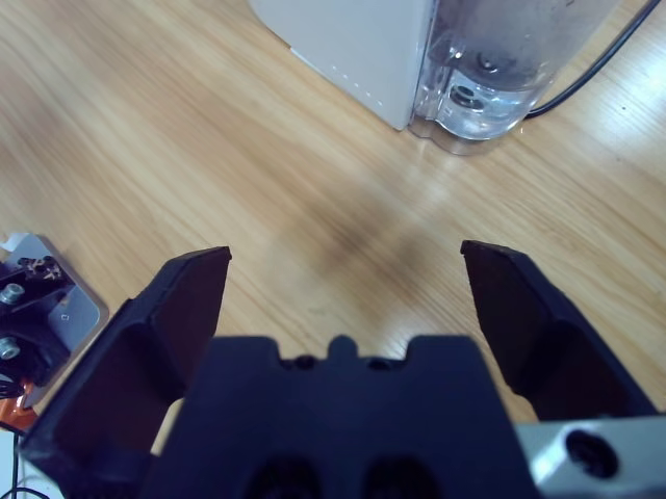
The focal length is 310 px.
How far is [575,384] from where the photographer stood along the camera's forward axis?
0.074 metres

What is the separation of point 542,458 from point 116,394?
3.33 inches

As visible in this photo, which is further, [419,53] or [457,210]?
[457,210]

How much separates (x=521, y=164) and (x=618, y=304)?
0.125 m

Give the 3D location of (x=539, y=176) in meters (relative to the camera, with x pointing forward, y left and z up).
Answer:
(0.239, -0.153, 0.069)

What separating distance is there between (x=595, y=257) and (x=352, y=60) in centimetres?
22.8

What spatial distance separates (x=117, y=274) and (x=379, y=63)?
0.264 metres

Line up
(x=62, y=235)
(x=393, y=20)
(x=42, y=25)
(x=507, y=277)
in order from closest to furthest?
(x=507, y=277) < (x=393, y=20) < (x=62, y=235) < (x=42, y=25)

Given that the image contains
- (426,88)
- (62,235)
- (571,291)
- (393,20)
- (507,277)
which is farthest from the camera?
(62,235)

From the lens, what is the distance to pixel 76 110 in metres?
0.286

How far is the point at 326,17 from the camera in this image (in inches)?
7.85

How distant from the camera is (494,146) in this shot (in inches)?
9.34

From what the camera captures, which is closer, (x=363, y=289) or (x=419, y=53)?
(x=419, y=53)

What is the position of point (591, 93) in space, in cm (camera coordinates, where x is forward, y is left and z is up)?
(24.2, -20.0, 13.7)

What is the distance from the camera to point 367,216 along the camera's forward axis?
0.248 metres

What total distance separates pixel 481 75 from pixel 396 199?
10.1cm

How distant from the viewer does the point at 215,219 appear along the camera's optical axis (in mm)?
259

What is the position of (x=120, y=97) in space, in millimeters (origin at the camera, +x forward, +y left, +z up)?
(283, 206, 156)

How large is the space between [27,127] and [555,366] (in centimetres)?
44.8

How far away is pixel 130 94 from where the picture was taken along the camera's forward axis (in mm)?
282

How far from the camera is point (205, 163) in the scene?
0.874 ft

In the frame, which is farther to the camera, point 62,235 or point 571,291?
point 62,235

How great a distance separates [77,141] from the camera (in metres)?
0.281
